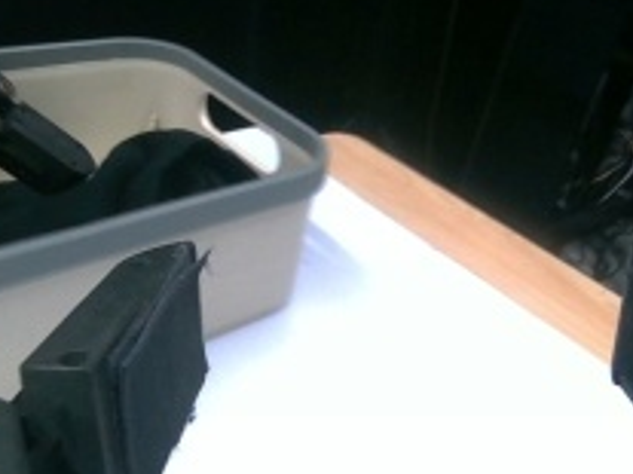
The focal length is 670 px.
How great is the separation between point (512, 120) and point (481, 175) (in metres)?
0.137

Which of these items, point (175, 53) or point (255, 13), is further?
point (255, 13)

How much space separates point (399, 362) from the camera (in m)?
0.337

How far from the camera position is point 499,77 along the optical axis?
131.0 centimetres

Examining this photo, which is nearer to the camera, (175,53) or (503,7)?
(175,53)

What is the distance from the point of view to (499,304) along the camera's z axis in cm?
38.9

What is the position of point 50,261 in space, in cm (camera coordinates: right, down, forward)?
(-9.5, 0.9, 24.5)

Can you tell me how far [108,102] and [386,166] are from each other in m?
0.230

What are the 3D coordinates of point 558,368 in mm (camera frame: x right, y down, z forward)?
(130, 71, 346)

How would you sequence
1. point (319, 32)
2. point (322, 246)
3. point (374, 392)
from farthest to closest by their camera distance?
point (319, 32), point (322, 246), point (374, 392)

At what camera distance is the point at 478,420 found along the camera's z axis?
1.015 ft

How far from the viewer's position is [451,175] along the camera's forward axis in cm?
145.3

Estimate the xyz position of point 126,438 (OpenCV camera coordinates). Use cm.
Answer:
(-2.1, 2.2, 7.4)

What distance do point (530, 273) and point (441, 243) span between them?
6.4 centimetres

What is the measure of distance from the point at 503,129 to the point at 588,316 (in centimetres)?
104.0

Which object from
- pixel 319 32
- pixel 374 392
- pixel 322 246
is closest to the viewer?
pixel 374 392

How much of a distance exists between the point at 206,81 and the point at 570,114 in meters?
1.188

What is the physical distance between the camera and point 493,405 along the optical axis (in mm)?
319

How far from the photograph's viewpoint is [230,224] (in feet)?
0.972

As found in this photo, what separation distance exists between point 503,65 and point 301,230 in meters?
1.080

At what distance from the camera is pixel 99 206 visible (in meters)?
0.318

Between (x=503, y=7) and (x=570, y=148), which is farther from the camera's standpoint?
(x=570, y=148)

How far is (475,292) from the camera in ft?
1.299
